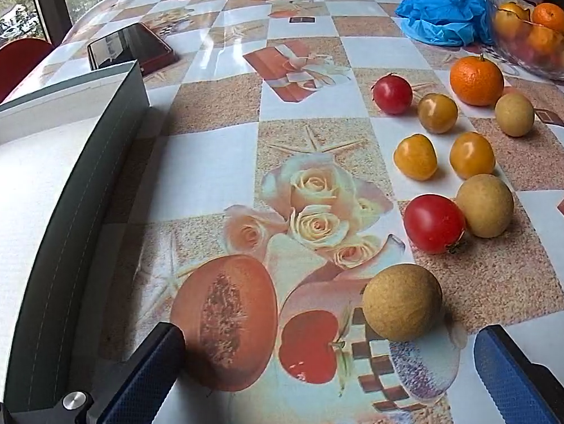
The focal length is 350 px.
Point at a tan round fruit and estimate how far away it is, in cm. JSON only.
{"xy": [401, 301], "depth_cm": 9.9}
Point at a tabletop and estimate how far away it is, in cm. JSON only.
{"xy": [212, 156], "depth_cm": 17.1}
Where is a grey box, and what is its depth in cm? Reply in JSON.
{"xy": [99, 179], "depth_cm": 14.5}
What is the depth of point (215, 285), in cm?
12.6
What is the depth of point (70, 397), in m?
0.061
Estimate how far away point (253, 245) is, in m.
0.137
